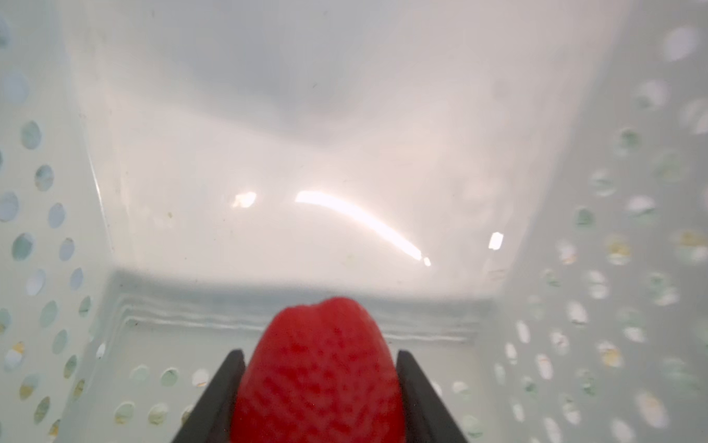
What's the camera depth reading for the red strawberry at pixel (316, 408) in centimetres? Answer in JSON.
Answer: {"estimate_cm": 7.7}
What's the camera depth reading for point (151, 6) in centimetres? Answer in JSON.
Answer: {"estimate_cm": 9.8}
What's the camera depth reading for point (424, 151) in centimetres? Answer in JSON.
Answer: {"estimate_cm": 14.2}
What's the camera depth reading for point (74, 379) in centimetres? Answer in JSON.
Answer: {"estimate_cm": 14.2}
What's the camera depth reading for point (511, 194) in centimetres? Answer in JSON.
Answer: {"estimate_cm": 15.9}
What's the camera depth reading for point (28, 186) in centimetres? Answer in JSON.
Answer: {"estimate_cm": 9.7}
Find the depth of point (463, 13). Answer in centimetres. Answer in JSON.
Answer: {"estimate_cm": 11.5}
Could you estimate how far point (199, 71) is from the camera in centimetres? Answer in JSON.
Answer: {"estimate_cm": 11.2}
